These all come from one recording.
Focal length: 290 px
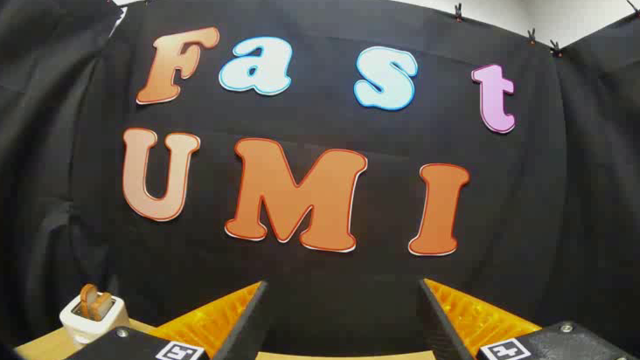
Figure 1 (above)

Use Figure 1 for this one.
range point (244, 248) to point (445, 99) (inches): 30.8
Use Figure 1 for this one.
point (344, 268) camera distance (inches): 30.1
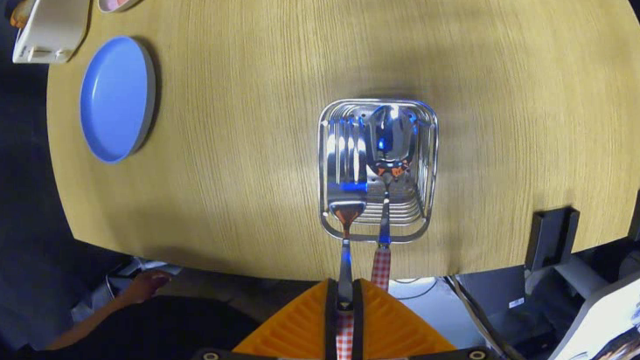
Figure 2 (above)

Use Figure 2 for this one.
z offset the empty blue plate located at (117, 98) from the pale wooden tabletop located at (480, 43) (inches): 5.1
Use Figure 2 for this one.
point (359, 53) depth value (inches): 10.0
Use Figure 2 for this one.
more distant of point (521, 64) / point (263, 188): point (263, 188)
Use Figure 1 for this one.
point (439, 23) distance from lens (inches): 31.9
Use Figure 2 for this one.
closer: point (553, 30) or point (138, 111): point (553, 30)
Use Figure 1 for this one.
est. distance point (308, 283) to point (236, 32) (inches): 36.6
